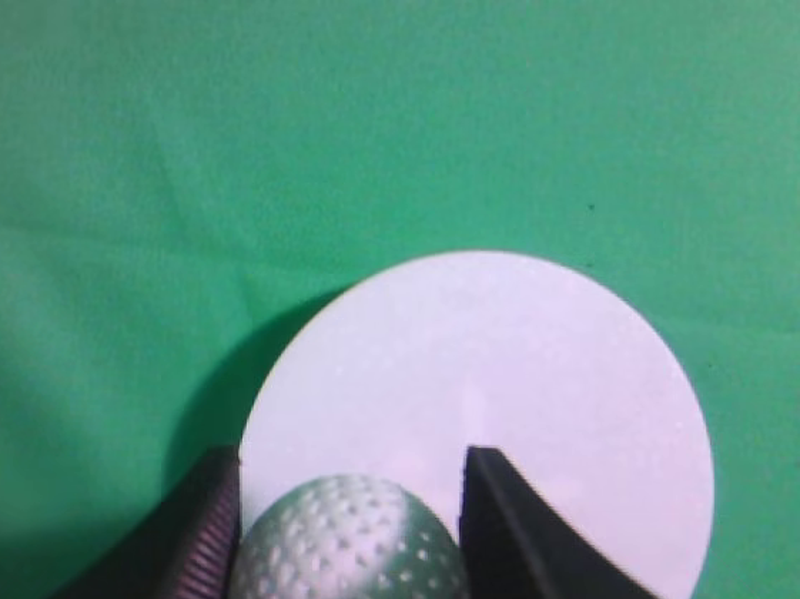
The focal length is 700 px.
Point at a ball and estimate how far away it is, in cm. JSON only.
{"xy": [348, 584], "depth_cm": 10.4}
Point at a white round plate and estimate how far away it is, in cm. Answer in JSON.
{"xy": [455, 350], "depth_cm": 17.7}
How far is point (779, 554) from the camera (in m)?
0.178
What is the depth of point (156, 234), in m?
0.195
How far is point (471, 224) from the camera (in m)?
0.188
